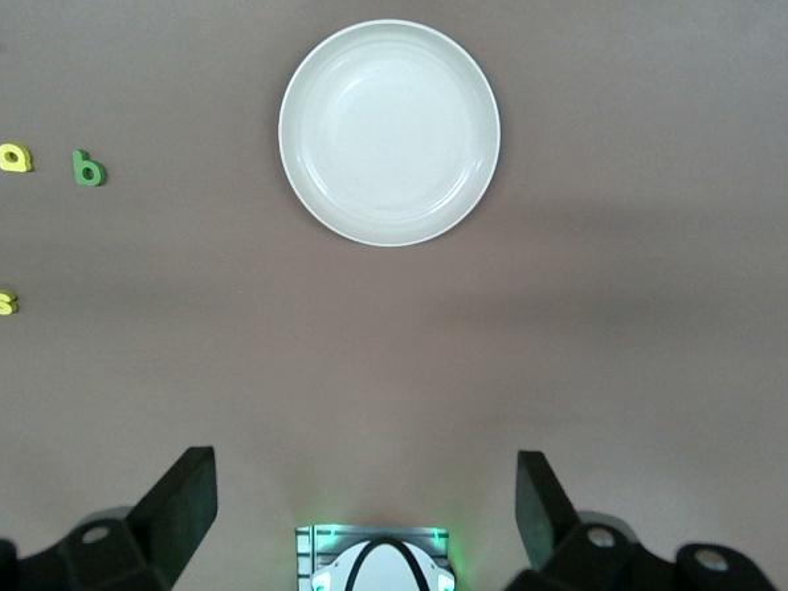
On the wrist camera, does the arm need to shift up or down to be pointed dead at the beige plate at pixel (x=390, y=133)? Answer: up
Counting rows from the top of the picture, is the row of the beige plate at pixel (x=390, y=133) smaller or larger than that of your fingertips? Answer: smaller
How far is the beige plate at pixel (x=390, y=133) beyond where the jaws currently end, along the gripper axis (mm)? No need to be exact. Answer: 329
